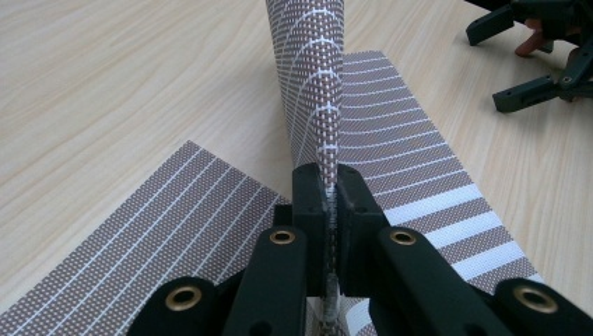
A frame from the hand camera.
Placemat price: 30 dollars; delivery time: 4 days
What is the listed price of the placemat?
The placemat is listed at 30 dollars.
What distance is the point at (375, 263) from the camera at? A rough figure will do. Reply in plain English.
Its depth is about 8 cm.
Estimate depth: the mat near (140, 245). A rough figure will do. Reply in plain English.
The camera is 17 cm from the mat near (140, 245).
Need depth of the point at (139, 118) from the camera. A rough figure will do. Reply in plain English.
Estimated at 23 cm.
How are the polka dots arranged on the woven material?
The woven material has no polka dots; it has pale stripes instead.
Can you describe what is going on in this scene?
A black gripper is pinching a grey-brown woven mat with white stripes, with part of it raised up and the rest lying flat. The mat is on a light wood-grain surface. Part of another black gripper-like device is visible at the top right.
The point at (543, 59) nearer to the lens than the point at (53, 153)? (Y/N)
N
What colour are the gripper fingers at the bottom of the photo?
The gripper fingers are black.
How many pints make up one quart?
Two pints
